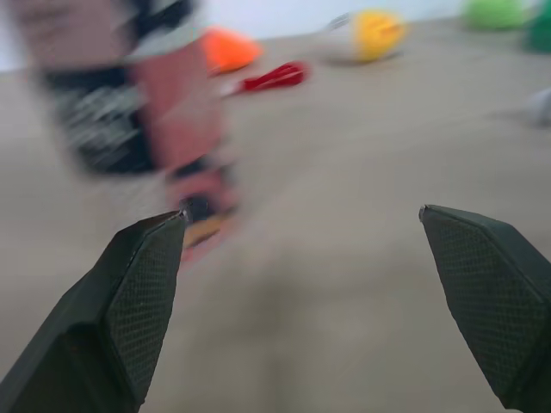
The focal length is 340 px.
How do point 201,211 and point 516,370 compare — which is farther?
point 201,211

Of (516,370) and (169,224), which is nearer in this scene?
(516,370)

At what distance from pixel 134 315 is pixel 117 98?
0.09 meters

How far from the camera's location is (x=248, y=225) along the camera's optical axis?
0.628ft

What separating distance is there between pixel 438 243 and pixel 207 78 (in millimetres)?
114

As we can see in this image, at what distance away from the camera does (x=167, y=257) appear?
3.38 inches

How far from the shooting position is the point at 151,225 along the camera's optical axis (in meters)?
0.08

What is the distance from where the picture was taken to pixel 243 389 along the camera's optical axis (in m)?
0.11

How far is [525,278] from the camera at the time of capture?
0.06 metres

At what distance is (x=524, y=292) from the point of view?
60mm

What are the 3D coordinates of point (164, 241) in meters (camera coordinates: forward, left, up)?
(0.084, 0.028, -0.009)

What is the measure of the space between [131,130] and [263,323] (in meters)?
0.09

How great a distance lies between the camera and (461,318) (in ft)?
0.27

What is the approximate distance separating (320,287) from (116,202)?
0.319 feet

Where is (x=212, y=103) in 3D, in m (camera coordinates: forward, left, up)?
(0.155, 0.030, 0.047)

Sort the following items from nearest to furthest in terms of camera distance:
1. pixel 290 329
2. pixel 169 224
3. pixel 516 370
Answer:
1. pixel 516 370
2. pixel 169 224
3. pixel 290 329

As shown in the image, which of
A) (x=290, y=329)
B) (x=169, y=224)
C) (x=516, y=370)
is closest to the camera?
(x=516, y=370)

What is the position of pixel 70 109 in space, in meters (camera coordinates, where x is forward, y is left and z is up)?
(0.124, 0.077, 0.036)

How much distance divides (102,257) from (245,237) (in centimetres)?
11.6

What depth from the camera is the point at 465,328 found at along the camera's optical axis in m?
0.08

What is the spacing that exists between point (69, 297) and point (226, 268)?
0.339 feet

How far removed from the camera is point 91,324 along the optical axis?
0.182ft

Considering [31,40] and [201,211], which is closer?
[31,40]
